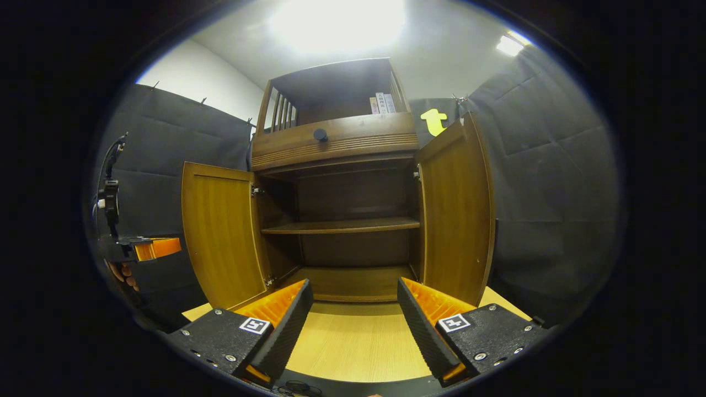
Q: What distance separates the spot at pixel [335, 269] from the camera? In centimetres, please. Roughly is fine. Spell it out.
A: eighty-five centimetres
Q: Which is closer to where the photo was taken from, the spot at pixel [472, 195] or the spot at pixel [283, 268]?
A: the spot at pixel [472, 195]
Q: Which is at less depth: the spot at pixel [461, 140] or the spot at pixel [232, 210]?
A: the spot at pixel [461, 140]
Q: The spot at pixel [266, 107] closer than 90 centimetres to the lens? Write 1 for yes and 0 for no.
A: 1
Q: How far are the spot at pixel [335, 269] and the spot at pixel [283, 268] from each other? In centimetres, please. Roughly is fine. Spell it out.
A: twenty-seven centimetres
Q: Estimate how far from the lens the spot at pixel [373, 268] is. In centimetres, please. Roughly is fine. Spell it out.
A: eighty-four centimetres
